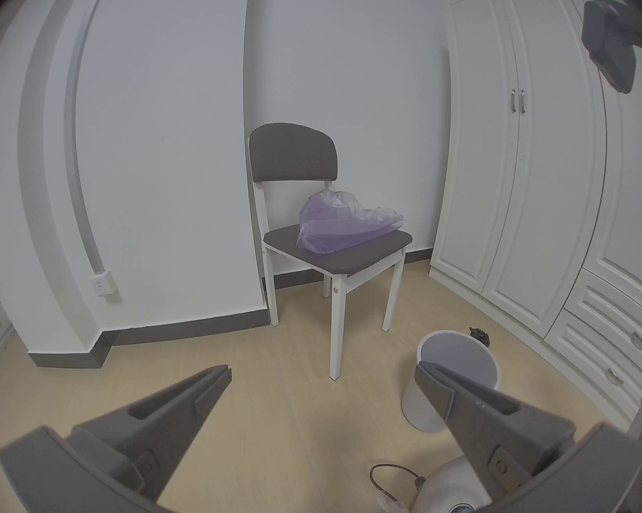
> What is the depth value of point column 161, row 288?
66.1 cm.
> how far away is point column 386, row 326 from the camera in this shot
81.8 cm.
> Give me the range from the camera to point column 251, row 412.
48.8 cm.
